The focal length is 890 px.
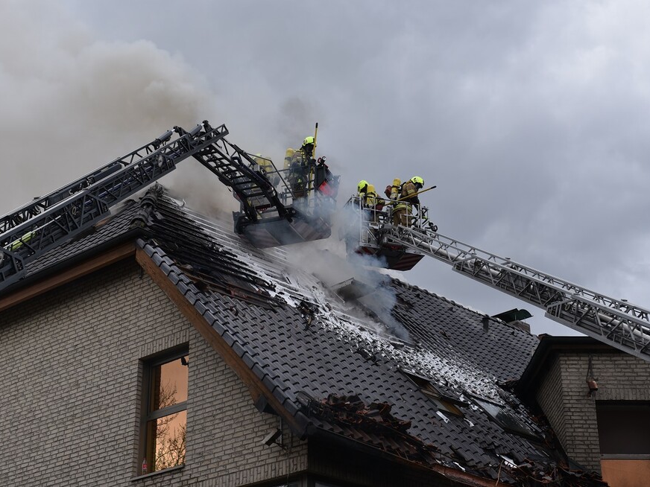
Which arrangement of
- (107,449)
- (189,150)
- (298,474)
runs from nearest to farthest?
(298,474)
(107,449)
(189,150)

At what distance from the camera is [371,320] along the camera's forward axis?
15740 millimetres

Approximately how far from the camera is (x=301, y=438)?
32.5 ft

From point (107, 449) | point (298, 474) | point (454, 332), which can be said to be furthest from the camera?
point (454, 332)

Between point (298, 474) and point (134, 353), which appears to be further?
point (134, 353)

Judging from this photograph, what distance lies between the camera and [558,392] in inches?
603

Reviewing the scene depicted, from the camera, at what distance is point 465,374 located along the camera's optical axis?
52.8 feet

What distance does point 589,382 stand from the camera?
1483 cm

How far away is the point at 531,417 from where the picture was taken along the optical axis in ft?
52.0

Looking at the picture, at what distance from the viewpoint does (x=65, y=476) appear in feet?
39.8

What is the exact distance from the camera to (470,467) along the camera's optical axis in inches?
457

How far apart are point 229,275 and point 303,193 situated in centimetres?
442

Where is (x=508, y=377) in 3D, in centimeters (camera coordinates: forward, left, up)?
(1740, -360, -262)

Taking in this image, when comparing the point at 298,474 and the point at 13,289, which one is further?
the point at 13,289

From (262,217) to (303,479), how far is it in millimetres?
7318

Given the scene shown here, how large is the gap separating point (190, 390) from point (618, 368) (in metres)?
7.60

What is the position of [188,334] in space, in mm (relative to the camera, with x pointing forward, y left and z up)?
(11864, 1818, -1220)

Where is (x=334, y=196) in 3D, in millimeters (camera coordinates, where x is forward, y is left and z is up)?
(17687, -186, 943)

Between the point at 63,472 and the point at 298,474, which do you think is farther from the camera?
the point at 63,472

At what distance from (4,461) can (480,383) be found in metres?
8.11

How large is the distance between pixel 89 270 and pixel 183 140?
12.2 ft

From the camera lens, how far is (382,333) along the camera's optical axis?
15373 millimetres

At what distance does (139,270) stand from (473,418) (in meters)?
5.65
